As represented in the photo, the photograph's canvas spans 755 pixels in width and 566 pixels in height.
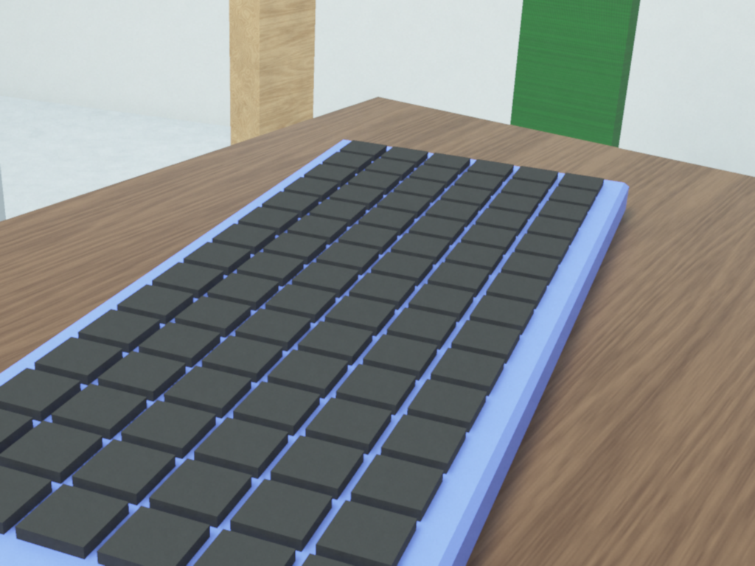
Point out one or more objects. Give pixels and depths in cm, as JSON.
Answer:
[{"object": "keyboard", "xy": [309, 373], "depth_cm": 27.0}]

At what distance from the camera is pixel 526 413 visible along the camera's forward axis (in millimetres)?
272

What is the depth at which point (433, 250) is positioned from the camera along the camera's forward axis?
35.0 cm

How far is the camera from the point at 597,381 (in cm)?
30.9

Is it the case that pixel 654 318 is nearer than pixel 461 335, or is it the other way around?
pixel 461 335

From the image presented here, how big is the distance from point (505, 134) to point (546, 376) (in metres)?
0.27

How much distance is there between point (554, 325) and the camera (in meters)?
0.31

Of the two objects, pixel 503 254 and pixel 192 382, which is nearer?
pixel 192 382

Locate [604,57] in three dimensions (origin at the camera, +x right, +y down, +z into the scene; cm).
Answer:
(33.7, -33.5, 154.9)

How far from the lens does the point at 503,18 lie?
3.37 meters

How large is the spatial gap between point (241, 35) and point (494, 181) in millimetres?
2095

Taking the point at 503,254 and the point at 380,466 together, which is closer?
the point at 380,466

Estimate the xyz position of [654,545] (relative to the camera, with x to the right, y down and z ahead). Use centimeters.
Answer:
(6.3, 6.0, 24.0)

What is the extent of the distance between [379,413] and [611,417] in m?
0.07

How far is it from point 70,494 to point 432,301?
130mm

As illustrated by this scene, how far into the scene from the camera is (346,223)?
0.37 m

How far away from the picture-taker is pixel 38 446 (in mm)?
234

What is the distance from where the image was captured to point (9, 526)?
0.21 m
